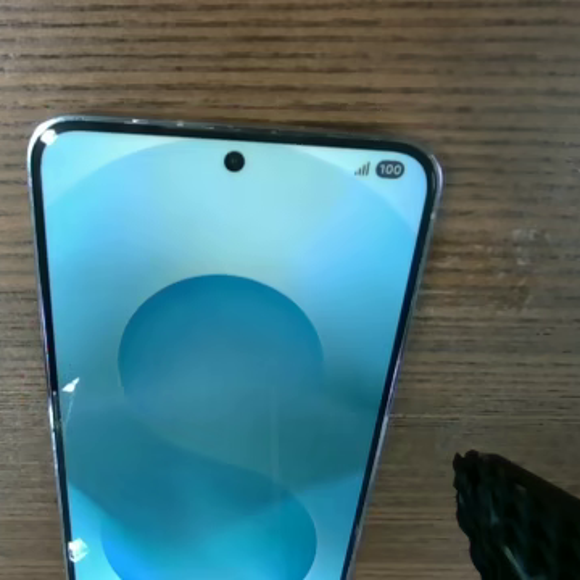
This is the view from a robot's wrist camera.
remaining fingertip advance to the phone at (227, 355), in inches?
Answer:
About 0.7 in along the axis.
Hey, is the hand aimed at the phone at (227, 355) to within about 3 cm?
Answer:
Yes
